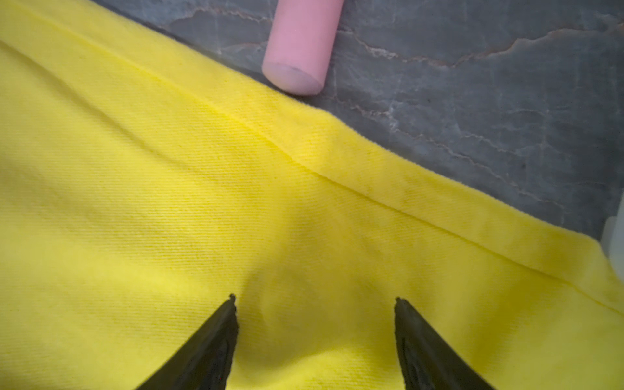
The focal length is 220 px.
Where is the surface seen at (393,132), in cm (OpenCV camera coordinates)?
(3.9, -2.6, 10.4)

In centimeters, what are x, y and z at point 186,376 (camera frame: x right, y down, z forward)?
(-3.6, 5.0, 6.3)

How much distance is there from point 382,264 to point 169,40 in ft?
0.443

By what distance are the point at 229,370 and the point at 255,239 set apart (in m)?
0.051

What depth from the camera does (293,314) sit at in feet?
0.326

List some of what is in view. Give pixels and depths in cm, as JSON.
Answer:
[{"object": "cloth", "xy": [169, 202], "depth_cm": 9.7}, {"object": "pink handle", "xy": [299, 51], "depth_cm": 8.3}]

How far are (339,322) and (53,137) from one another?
5.75 inches

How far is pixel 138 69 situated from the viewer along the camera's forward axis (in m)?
0.097

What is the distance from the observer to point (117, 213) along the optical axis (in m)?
0.095

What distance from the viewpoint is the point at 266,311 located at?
99 millimetres

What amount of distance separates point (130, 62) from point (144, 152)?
38 millimetres

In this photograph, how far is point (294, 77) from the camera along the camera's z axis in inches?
3.38

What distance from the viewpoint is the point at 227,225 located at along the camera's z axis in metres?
0.099

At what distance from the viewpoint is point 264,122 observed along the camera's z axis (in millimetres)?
99

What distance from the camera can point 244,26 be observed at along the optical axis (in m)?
0.101
